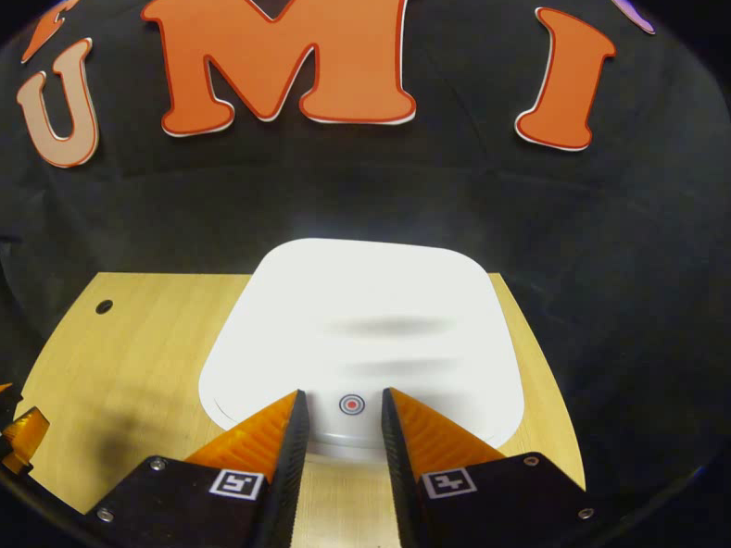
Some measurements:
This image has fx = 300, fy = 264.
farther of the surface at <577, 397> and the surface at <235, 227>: The surface at <577, 397>
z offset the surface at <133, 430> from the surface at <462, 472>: 8.8 inches
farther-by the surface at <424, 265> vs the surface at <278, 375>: 3.6 inches
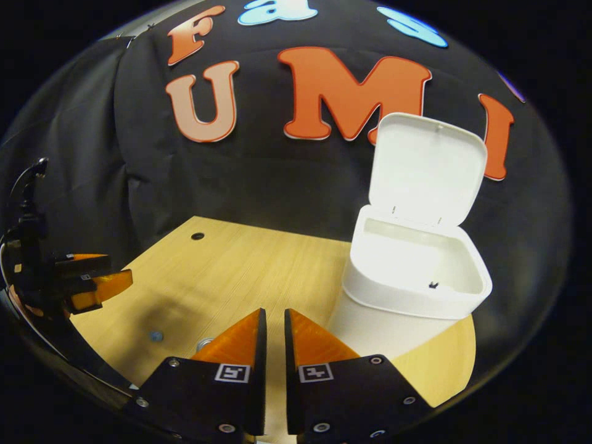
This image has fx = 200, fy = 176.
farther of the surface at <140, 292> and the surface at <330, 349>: The surface at <140, 292>
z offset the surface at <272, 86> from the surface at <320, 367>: 12.0 inches
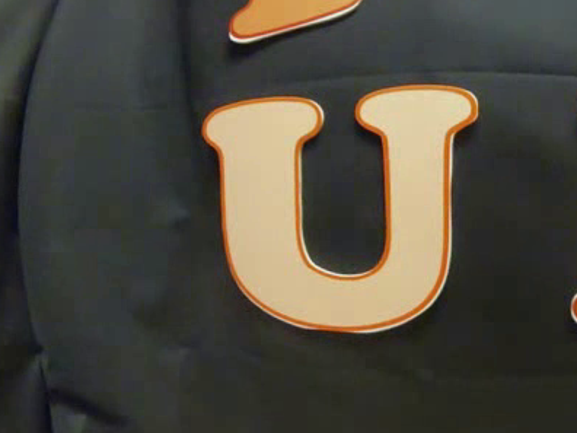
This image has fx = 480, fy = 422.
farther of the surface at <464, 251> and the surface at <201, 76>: The surface at <201, 76>
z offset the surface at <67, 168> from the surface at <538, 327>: 5.2 inches
